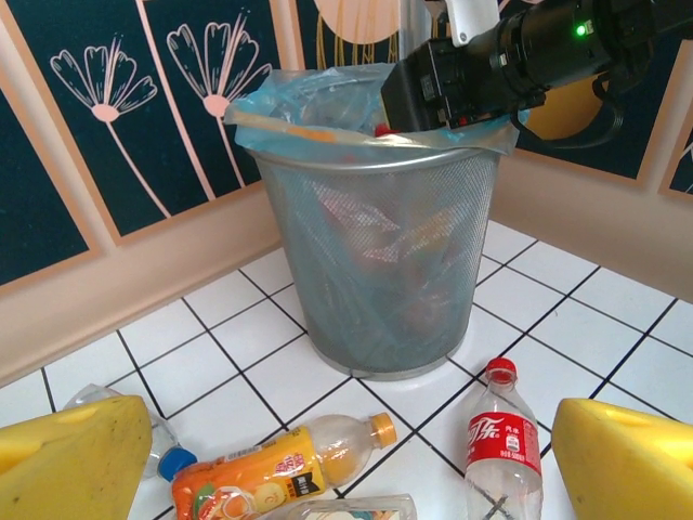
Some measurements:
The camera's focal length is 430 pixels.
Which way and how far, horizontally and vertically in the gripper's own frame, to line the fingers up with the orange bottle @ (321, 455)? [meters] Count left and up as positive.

(0.023, -0.247)

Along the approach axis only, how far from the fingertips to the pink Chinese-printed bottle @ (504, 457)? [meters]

0.177

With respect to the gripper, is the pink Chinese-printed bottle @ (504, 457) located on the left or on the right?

right

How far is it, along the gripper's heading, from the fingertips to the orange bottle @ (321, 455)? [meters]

0.192

